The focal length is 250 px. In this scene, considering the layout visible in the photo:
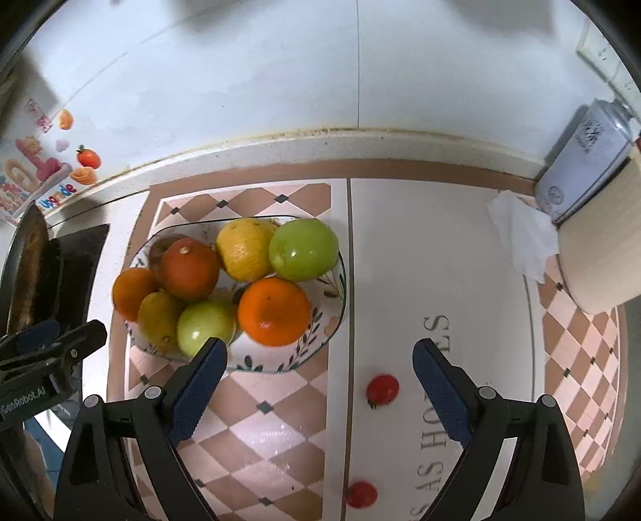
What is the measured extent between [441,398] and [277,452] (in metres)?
0.199

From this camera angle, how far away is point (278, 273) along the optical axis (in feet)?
0.667

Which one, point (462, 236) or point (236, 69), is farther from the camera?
point (462, 236)

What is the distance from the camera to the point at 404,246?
10.17 inches

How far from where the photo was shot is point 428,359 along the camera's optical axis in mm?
93

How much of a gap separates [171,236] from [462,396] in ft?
0.875

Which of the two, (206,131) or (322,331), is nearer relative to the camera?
(322,331)

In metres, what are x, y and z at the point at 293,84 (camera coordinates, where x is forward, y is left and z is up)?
(0.210, 0.027, 0.202)

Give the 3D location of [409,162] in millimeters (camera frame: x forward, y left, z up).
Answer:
(297, -122, 148)

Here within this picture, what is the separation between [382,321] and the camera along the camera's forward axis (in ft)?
0.768

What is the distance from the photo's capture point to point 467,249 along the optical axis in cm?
24.9

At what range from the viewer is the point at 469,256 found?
0.246 meters

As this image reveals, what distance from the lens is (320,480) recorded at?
0.184m

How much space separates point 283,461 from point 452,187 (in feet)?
1.234

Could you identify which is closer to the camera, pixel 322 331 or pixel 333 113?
pixel 322 331

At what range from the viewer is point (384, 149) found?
0.285 metres

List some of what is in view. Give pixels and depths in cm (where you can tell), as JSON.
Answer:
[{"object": "crumpled tissue", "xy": [524, 236], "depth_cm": 23.4}, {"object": "cream container", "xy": [601, 241]}, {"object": "blue-white tin", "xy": [580, 168]}, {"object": "cherry tomato", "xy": [382, 389], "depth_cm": 19.1}]

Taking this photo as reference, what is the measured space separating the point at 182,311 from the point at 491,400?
0.802 feet
